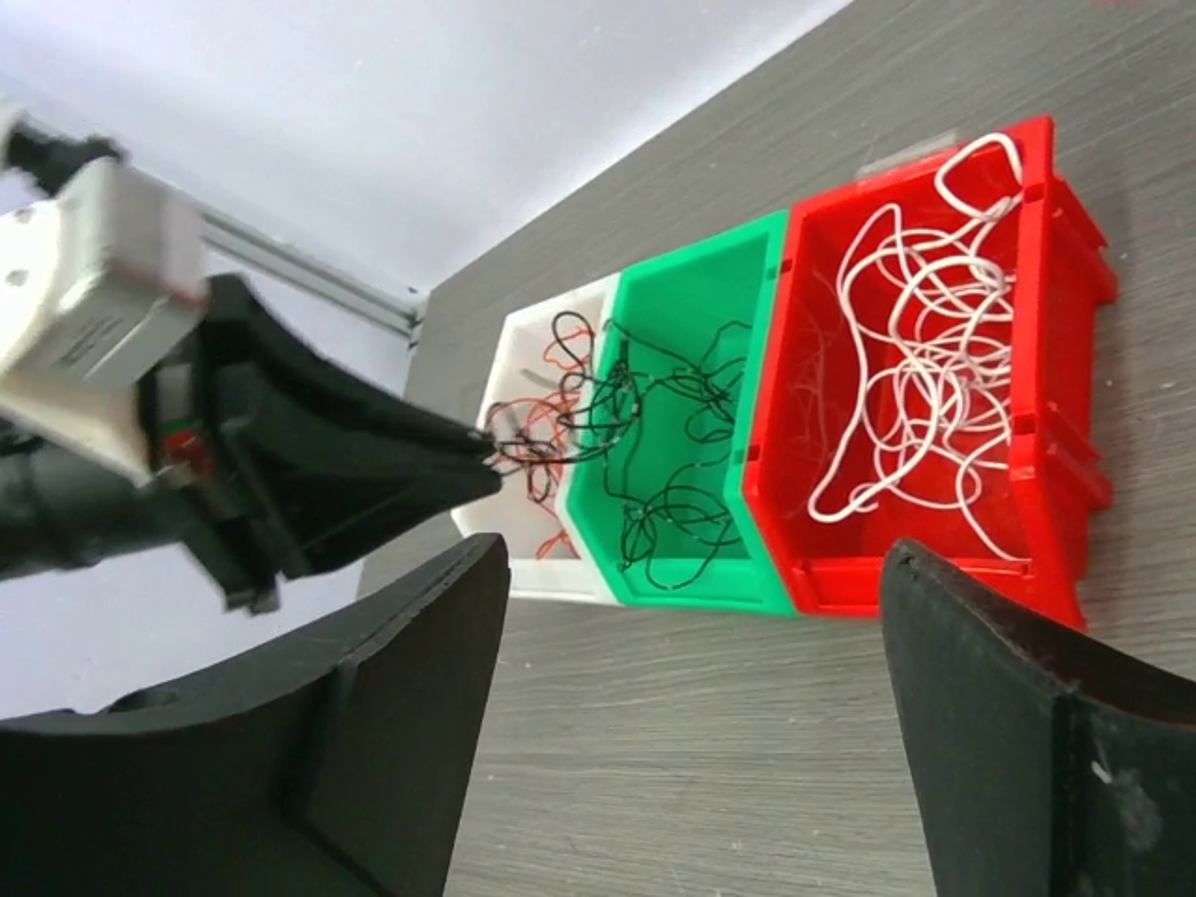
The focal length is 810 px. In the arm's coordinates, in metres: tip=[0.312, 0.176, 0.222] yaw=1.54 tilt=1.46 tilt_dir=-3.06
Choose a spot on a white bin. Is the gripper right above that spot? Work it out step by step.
White bin: at (563, 578)
Spot straight below the gripper: (1109, 730)
Gap right in the image ≈ -0.261 m
Gap up in the image ≈ 0.116 m
Image right, in the arm's axes = (cos(yaw), sin(yaw)) = (cos(1.54), sin(1.54)) = (0.031, 1.000)
Image up, in the arm's axes = (-sin(yaw), cos(yaw)) = (-1.000, 0.031)
Move = gap right × image right + gap up × image up = -0.261 × (0.031, 1.000) + 0.116 × (-1.000, 0.031) = (-0.124, -0.257) m
Target = tip + move = (0.312, 0.176) + (-0.124, -0.257) = (0.188, -0.081) m
Distance to move = √((-0.124)² + (-0.257)²) = 0.285 m
Lined up (within 0.02 m)? 0.285 ≥ 0.02, so no
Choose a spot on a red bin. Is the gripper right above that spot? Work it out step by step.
Red bin: at (1047, 490)
Spot straight below the gripper: (1109, 730)
Gap right in the image ≈ 0.022 m (as if seen from straight overhead; perspective puts the point's pixel left of the landing spot)
Gap up in the image ≈ 0.059 m
Image right, in the arm's axes = (cos(yaw), sin(yaw)) = (cos(1.54), sin(1.54)) = (0.031, 1.000)
Image up, in the arm's axes = (-sin(yaw), cos(yaw)) = (-1.000, 0.031)
Move = gap right × image right + gap up × image up = 0.022 × (0.031, 1.000) + 0.059 × (-1.000, 0.031) = (-0.058, 0.024) m
Target = tip + move = (0.312, 0.176) + (-0.058, 0.024) = (0.254, 0.200) m
Distance to move = √((-0.058)² + 0.024²) = 0.063 m
Lined up (within 0.02 m)? 0.063 ≥ 0.02, so no
